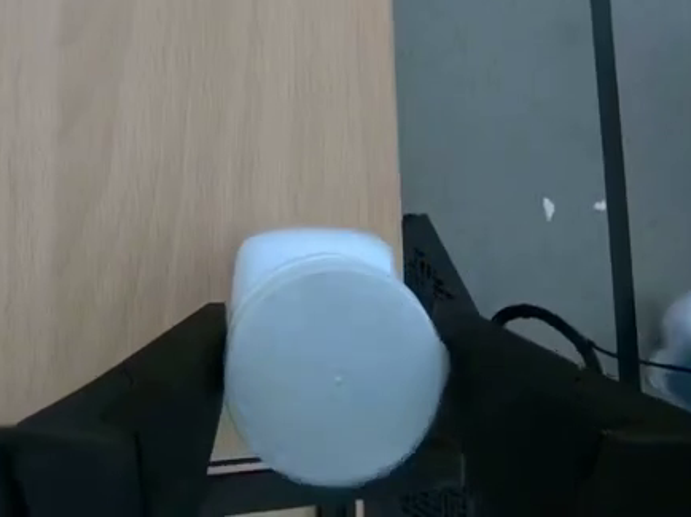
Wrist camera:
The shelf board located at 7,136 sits 12.3 centimetres from the gripper's fingertips.
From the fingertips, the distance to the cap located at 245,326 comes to 2.8 centimetres.
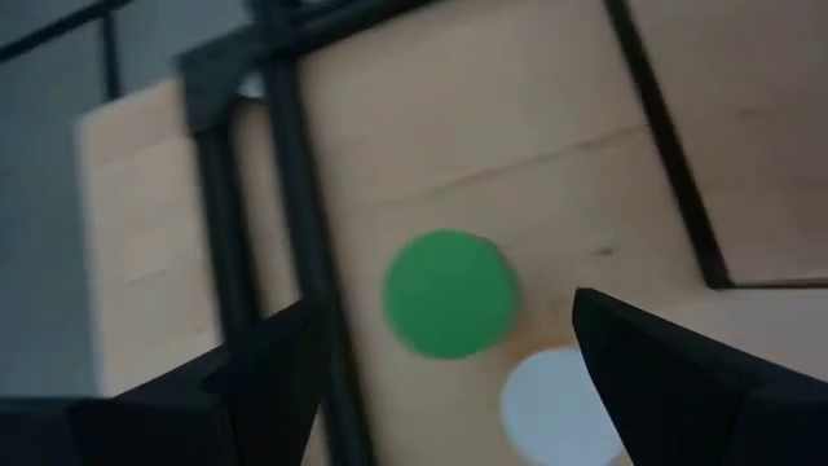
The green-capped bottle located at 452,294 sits 3.6 centimetres from the gripper's fingertips.
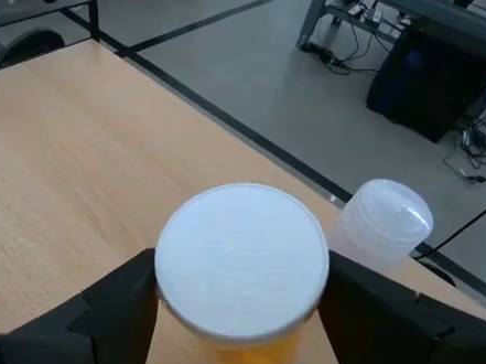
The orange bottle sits 2.2 centimetres from the gripper's fingertips.
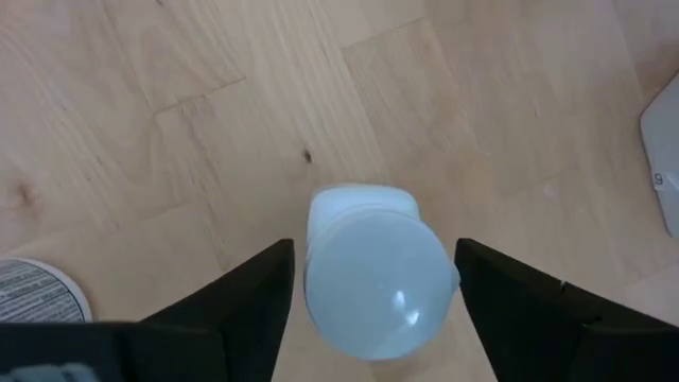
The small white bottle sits 2.5 centimetres from the gripper's fingertips.
